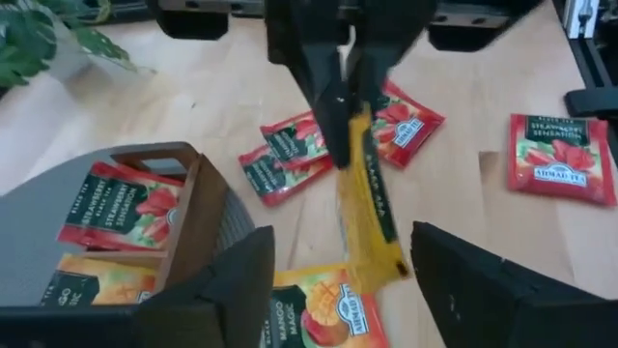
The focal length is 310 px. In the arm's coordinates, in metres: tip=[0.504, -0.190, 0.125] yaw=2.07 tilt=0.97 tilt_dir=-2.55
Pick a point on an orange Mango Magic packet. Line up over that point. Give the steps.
Orange Mango Magic packet: at (365, 225)
Spot straight below the gripper: (353, 308)
Offset right in the image ≈ 0.009 m
Offset up in the image ≈ 0.006 m
Image right, in the arm's axes = (cos(yaw), sin(yaw)) = (cos(2.07), sin(2.07)) = (-0.479, 0.878)
Image up, in the arm's axes = (-sin(yaw), cos(yaw)) = (-0.878, -0.479)
Move = offset right * image right + offset up * image up = 0.009 * (-0.479, 0.878) + 0.006 * (-0.878, -0.479) = (-0.010, 0.005) m
Goal = tip + move = (0.504, -0.190) + (-0.010, 0.005) = (0.494, -0.185) m
Length of the move = sqrt((-0.010)^2 + 0.005^2) = 0.011 m
Lined up to begin with (within 0.02 m)? 0.011 < 0.02, so yes
